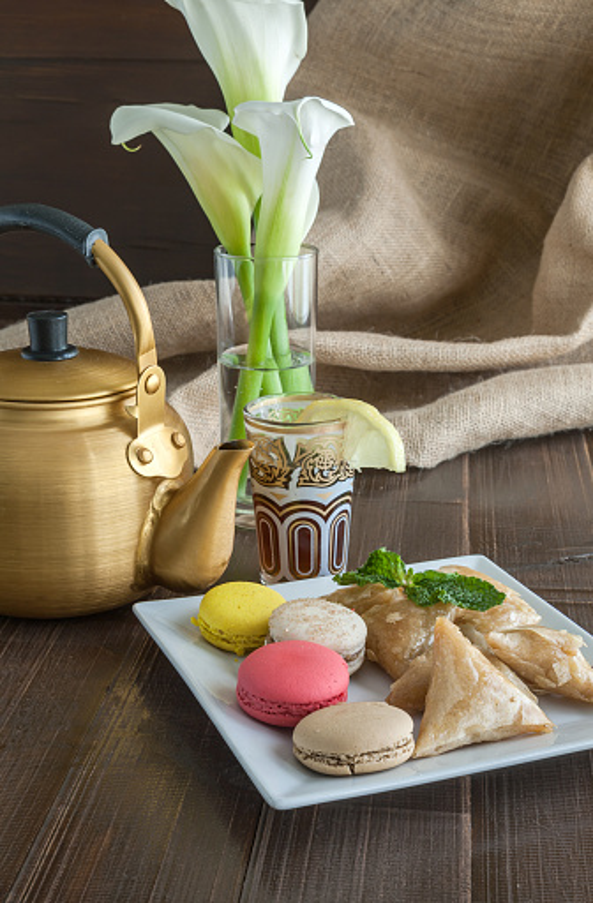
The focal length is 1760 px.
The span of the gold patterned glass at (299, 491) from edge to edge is 4.7 centimeters.
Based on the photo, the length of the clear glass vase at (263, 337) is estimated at 13.7 centimeters.
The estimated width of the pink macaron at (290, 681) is 4.3 centimeters.
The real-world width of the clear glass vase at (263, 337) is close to 5.0 centimeters.
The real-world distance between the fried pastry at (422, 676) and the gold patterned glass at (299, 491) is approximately 15.5 centimeters.
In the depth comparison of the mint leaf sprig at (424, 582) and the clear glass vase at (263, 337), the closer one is the mint leaf sprig.
